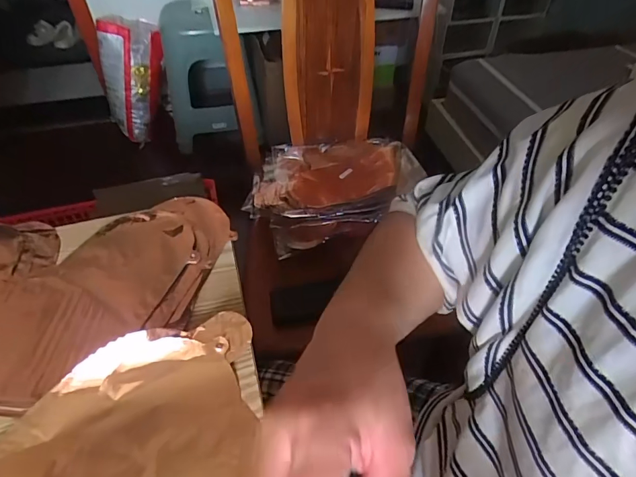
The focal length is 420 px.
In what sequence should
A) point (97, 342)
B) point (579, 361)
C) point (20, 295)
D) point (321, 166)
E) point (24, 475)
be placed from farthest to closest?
point (321, 166) → point (20, 295) → point (97, 342) → point (24, 475) → point (579, 361)

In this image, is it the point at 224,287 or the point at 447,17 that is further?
the point at 447,17

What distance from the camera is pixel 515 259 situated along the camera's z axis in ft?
0.913

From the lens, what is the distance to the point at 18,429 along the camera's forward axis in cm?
32.4

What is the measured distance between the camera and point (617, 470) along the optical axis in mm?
215

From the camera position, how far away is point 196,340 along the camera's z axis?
359 millimetres

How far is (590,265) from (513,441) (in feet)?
0.458

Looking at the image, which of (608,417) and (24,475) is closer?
(608,417)

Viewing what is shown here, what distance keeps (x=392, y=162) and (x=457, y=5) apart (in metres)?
1.767

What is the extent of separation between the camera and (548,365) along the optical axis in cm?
25.8

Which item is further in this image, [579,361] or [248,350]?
[248,350]

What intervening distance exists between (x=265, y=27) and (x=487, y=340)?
5.751 ft

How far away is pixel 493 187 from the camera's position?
0.973 feet

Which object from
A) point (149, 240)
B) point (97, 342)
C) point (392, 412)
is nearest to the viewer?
point (392, 412)

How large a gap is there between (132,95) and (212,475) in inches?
82.17

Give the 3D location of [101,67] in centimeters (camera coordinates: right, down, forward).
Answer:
(-103.8, -81.9, 202.5)

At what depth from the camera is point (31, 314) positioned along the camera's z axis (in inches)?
15.66

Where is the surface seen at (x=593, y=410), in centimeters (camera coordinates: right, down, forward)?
(14.6, 9.1, 22.3)

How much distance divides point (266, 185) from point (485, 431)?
2.235 feet

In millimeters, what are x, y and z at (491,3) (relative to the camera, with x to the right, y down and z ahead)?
(949, -1284, 2311)

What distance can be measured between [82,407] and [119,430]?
0.121 feet

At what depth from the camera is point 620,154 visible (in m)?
0.217

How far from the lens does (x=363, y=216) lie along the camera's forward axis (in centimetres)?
83.6
